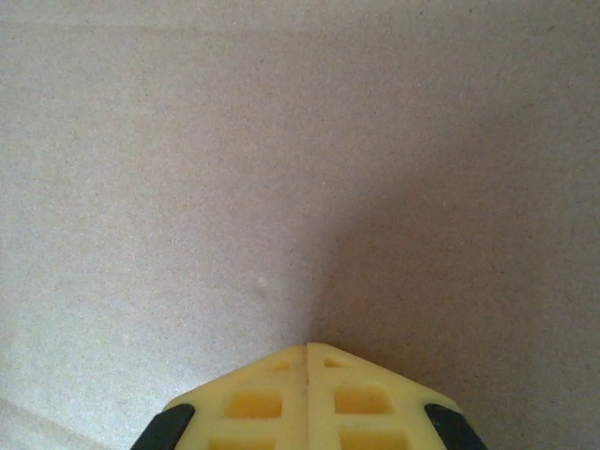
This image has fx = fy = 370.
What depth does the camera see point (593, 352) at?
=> 7.6 cm.
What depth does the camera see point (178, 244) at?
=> 10.5 cm.
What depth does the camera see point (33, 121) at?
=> 11.9 cm.
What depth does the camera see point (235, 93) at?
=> 9.7 cm.
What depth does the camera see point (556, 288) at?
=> 7.7 cm.
